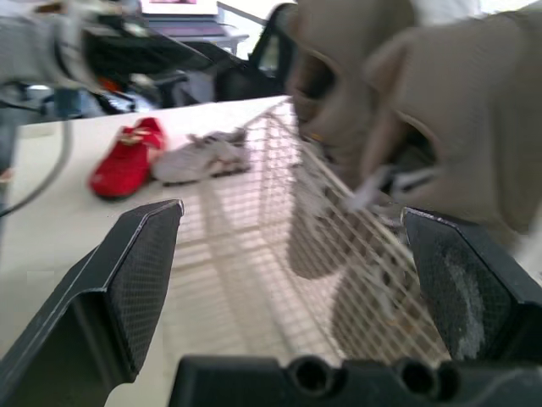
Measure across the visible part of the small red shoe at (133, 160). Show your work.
True span: about 6.7 cm
Edge pixels: (112, 148), (150, 171)
Span in pixels = sqrt((150 - 112)^2 + (171 - 148)^2) = 44 px
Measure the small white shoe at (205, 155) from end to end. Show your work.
True span: about 14.5 cm
Edge pixels: (153, 165), (247, 148)
Span in pixels = sqrt((247 - 153)^2 + (165 - 148)^2) = 96 px
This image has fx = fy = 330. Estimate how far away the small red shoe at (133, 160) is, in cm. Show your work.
Distance = focal length * true span / span in pixels = 330 * 6.7 / 44 = 50.2 cm
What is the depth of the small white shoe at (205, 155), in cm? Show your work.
Distance = focal length * true span / span in pixels = 330 * 14.5 / 96 = 49.8 cm
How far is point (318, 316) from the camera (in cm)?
35.0
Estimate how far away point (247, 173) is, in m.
0.552
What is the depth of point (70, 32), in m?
0.288
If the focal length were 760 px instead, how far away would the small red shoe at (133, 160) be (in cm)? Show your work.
Distance = focal length * true span / span in pixels = 760 * 6.7 / 44 = 115.7 cm
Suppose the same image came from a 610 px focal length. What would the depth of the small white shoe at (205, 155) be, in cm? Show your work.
Distance = focal length * true span / span in pixels = 610 * 14.5 / 96 = 92.1 cm
